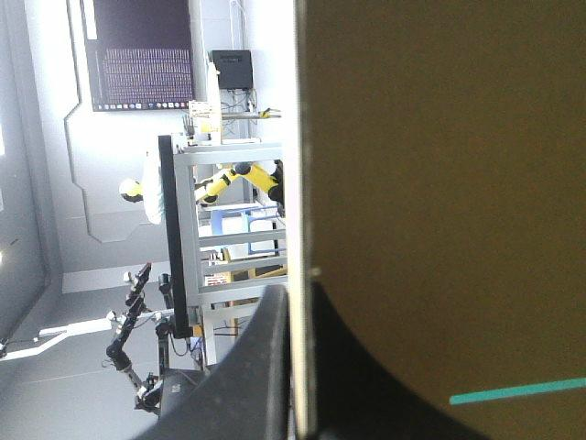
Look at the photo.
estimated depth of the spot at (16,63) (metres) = 5.11
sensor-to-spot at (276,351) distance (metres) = 0.08
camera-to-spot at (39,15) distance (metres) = 5.16
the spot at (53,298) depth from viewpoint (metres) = 5.51
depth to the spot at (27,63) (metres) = 5.15
